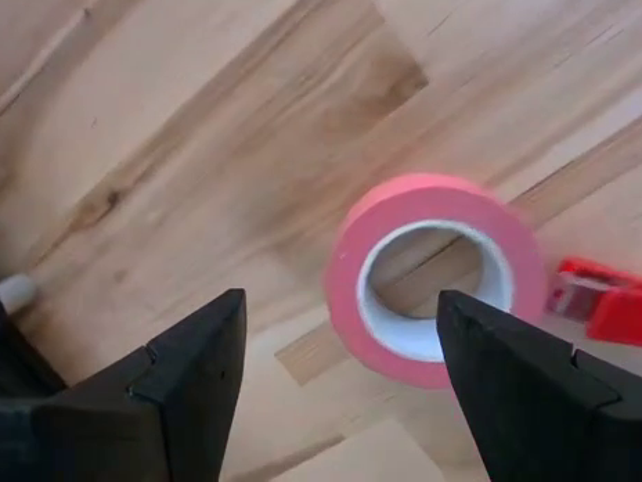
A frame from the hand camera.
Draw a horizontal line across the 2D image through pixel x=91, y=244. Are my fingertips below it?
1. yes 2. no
1.

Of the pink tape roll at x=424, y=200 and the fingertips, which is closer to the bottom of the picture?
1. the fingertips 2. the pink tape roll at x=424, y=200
1.

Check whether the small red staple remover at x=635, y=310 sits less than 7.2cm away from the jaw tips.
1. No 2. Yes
1.

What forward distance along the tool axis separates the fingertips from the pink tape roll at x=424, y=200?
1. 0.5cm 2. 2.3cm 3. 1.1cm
2.

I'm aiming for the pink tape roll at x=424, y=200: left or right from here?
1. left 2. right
2.

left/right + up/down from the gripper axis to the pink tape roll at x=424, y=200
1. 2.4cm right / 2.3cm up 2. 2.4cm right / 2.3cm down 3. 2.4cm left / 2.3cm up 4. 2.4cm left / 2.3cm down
1.

